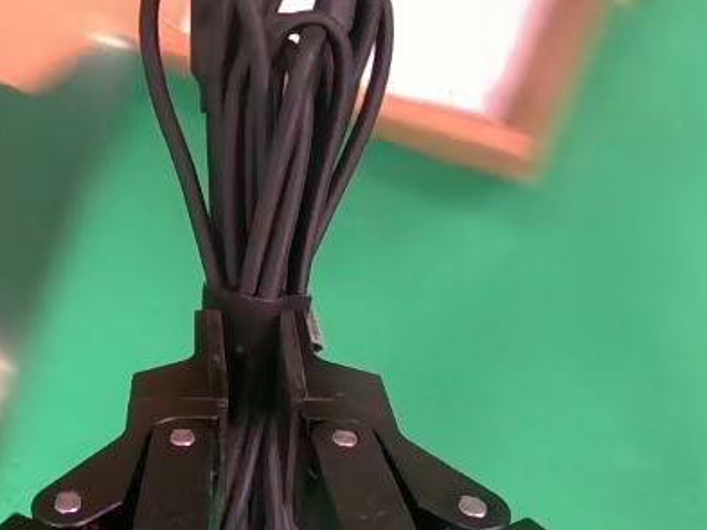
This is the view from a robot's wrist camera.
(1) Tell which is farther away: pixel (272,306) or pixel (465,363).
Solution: pixel (465,363)
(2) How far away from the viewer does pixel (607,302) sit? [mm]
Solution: about 324 mm
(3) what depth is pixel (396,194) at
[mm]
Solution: about 345 mm
